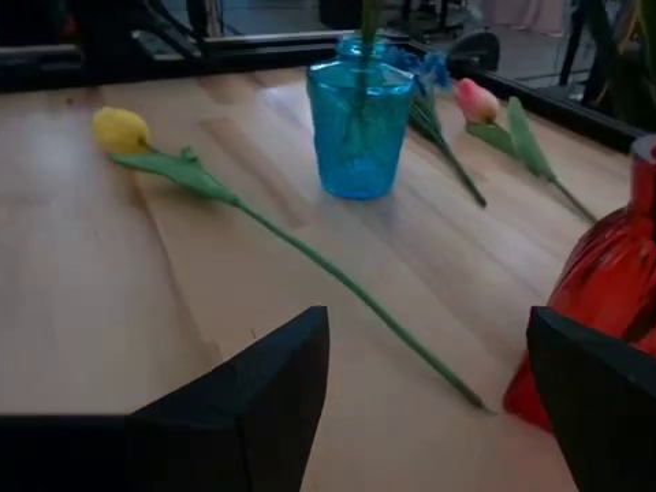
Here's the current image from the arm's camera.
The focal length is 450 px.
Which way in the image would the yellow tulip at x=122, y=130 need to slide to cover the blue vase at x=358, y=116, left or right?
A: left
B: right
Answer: B
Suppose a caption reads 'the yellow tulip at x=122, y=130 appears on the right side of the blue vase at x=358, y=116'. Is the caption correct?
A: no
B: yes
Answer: A
